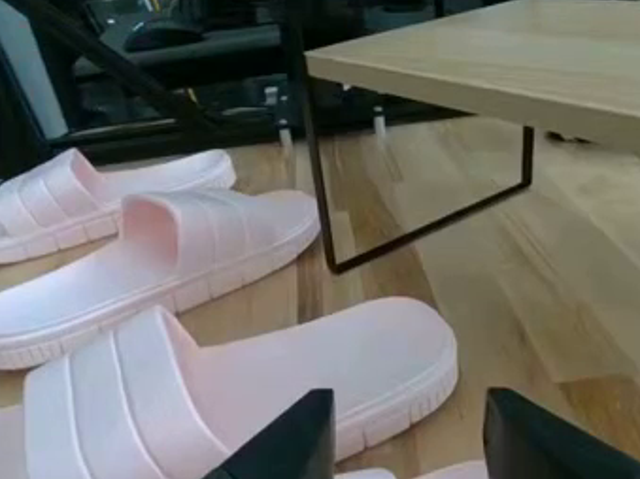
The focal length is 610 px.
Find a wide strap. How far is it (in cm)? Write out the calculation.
Position in the image: (123, 447)
Edge pixels: (28, 476), (188, 391)
Apparent size = √((188 - 28)² + (476 - 391)²) = 181 px
Real size ≈ 7.0 cm
Distance = focal length × real size / apparent size = 610 × 7.0 / 181 = 23.6 cm
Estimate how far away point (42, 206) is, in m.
0.494
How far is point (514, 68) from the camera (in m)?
0.271
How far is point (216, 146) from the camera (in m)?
0.704
